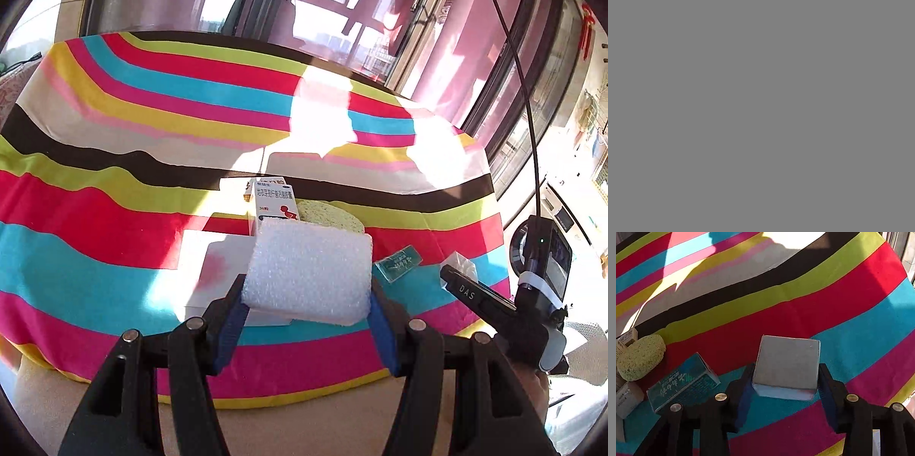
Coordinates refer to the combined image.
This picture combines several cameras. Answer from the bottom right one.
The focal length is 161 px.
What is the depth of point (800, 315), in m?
0.196
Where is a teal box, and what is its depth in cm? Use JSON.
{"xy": [682, 384], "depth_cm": 10.4}
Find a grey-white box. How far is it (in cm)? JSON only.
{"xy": [787, 366], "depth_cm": 10.4}
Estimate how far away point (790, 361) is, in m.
0.106
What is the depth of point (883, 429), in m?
0.056
